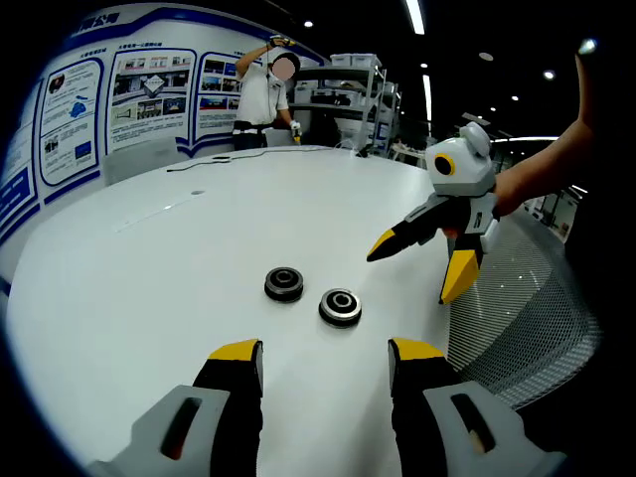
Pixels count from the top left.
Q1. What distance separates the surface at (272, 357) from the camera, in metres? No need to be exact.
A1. 0.16 m

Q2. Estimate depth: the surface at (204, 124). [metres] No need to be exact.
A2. 1.82 m

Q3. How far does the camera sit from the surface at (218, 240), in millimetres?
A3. 307 mm

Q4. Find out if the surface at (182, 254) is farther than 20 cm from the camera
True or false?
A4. true

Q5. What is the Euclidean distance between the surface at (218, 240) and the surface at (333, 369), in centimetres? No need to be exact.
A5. 26 cm

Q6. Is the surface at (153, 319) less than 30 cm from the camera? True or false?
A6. true

